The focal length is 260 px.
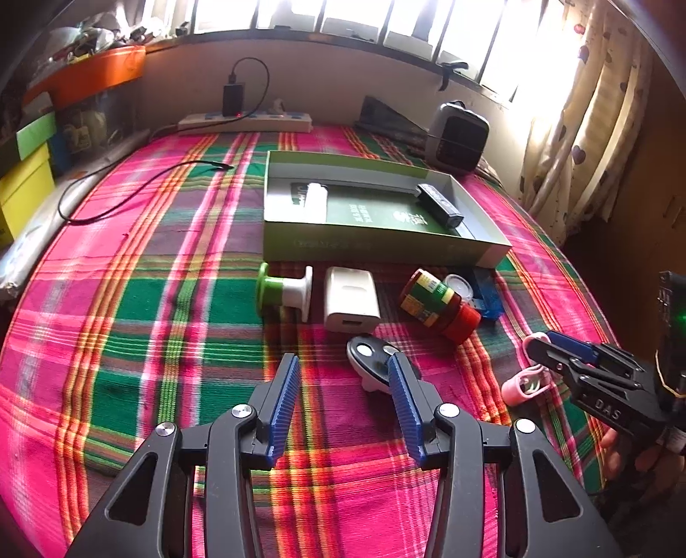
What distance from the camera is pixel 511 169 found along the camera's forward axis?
2.128 ft

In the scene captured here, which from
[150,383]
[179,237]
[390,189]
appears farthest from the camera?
[390,189]

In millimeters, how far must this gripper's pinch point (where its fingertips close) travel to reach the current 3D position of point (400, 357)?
33

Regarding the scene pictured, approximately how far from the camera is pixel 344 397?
0.458 feet

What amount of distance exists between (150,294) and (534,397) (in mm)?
303

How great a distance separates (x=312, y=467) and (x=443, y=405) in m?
0.08

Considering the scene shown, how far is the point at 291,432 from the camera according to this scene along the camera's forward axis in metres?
0.12

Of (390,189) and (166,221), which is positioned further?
(390,189)

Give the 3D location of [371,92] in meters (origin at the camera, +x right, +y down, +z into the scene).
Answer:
(0.067, -0.447, 0.471)

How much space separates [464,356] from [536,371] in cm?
6.4

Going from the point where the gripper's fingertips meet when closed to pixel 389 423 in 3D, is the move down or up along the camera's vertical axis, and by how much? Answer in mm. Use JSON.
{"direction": "down", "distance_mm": 39}

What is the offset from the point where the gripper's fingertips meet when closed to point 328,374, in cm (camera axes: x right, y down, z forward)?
(-0.8, 1.3, 1.7)

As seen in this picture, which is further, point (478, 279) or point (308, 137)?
point (308, 137)

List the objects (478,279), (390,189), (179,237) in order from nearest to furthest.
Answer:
(179,237)
(478,279)
(390,189)

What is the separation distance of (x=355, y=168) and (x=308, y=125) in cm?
22.4

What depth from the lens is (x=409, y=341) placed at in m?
0.17

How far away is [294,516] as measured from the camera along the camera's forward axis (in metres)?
0.09

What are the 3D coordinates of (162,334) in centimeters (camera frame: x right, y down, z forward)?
(-11.3, 2.7, 13.7)

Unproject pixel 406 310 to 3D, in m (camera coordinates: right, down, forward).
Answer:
(0.047, 0.014, 0.191)

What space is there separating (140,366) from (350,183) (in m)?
0.28

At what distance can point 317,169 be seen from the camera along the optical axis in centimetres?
28.2

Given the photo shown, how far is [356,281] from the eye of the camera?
0.17m

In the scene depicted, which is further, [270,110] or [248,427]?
[270,110]

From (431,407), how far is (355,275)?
0.11 meters

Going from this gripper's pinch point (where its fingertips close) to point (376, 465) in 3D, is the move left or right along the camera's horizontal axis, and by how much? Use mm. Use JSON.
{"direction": "right", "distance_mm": 18}

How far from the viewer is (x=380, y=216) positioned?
10.44 inches

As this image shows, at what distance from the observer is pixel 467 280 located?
0.23 m
